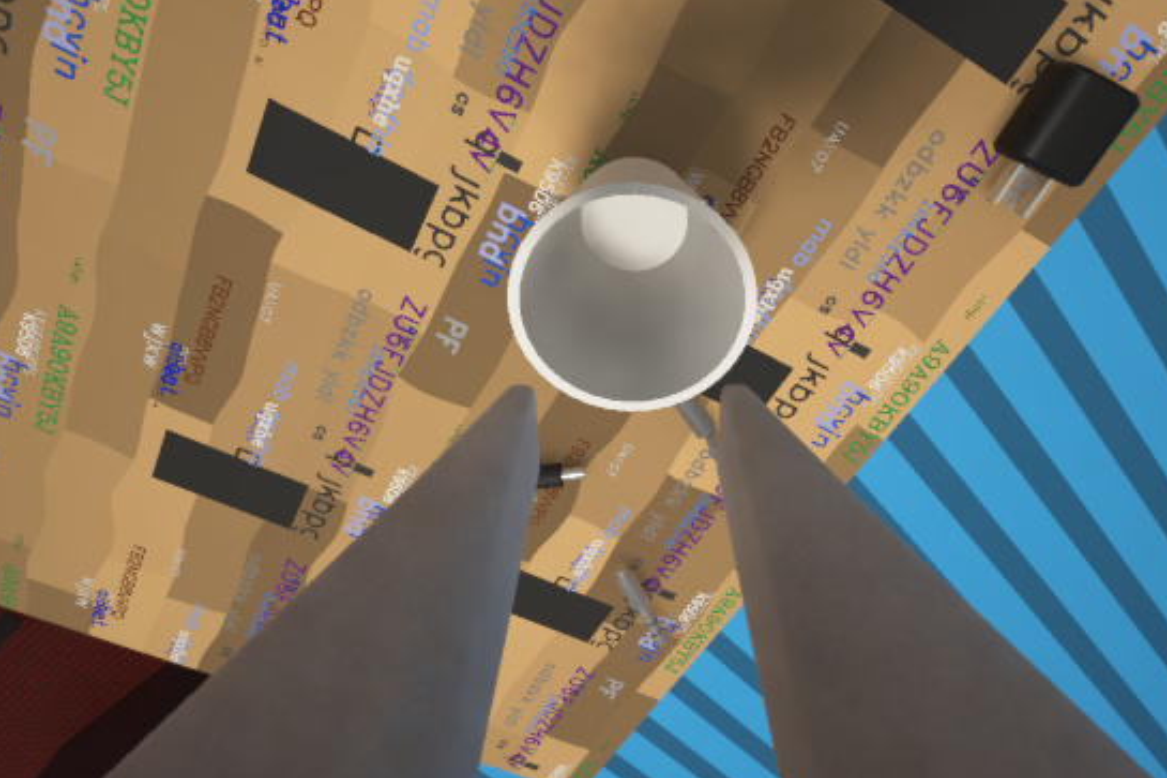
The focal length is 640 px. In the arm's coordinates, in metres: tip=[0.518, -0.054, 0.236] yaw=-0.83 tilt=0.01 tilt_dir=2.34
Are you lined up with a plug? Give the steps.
Plug: pixel (1061, 129)
Going straight down, the gripper lands at: (634, 190)
Offset right in the image ~ 0.139 m
Offset up in the image ~ 0.025 m
Image right, in the arm's axes = (cos(yaw), sin(yaw)) = (cos(-0.83), sin(-0.83)) = (0.675, -0.738)
Image up, in the arm's axes = (-sin(yaw), cos(yaw)) = (0.738, 0.675)
Move = offset right * image right + offset up * image up = 0.139 * (0.675, -0.738) + 0.025 * (0.738, 0.675) = (0.112, -0.086) m
Goal = tip + move = (0.518, -0.054) + (0.112, -0.086) = (0.630, -0.140) m
Distance to move = sqrt(0.112**2 + (-0.086)**2) = 0.141 m
Lined up (within 0.02 m)? 0.141 >= 0.02, so no
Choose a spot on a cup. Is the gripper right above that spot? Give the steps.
Cup: pixel (632, 290)
Going straight down, the gripper lands at: (634, 190)
Offset right in the image ~ 0.000 m
Offset up in the image ~ -0.034 m
Image right, in the arm's axes = (cos(yaw), sin(yaw)) = (cos(-0.83), sin(-0.83)) = (0.675, -0.738)
Image up, in the arm's axes = (-sin(yaw), cos(yaw)) = (0.738, 0.675)
Move = offset right * image right + offset up * image up = 0.000 * (0.675, -0.738) + (-0.034) * (0.738, 0.675) = (-0.025, -0.023) m
Goal = tip + move = (0.518, -0.054) + (-0.025, -0.023) = (0.493, -0.077) m
Distance to move = sqrt((-0.025)**2 + (-0.023)**2) = 0.034 m
Lined up (within 0.02 m)? 0.034 >= 0.02, so no
